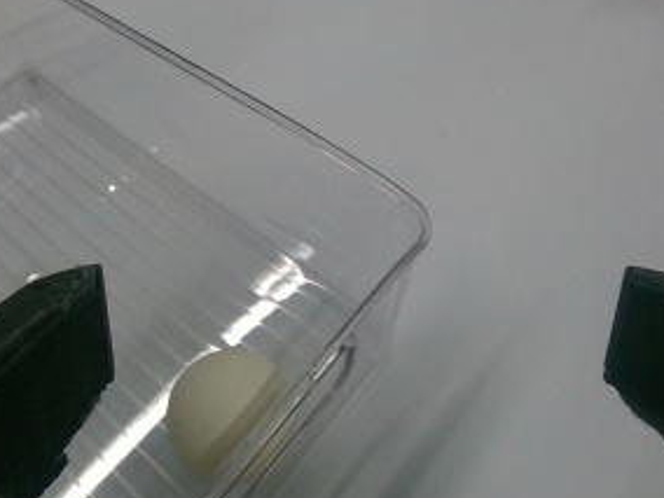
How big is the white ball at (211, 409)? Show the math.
Actual span: about 4.0 cm
Endpoints: (177, 450), (258, 353)
Span in the image = sqrt((258 - 177)^2 + (450 - 353)^2) = 126 px
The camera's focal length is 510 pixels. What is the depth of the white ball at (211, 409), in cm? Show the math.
Distance from the camera = focal length * actual span / span in the image = 510 * 4.0 / 126 = 16.2 cm
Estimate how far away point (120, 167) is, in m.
0.251
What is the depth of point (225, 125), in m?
0.267
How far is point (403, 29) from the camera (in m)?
0.305
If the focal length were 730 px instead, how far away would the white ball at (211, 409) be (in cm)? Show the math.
Distance from the camera = focal length * actual span / span in the image = 730 * 4.0 / 126 = 23.2 cm
